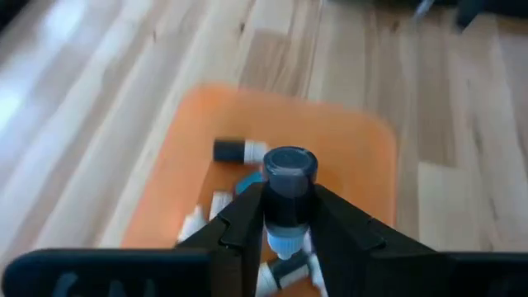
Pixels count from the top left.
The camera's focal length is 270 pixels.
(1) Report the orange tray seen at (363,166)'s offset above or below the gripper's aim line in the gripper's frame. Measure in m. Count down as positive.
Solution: 0.030
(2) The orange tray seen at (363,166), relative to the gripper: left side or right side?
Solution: right
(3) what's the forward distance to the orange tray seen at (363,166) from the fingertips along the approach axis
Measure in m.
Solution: 0.103
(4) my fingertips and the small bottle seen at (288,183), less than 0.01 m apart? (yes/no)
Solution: No
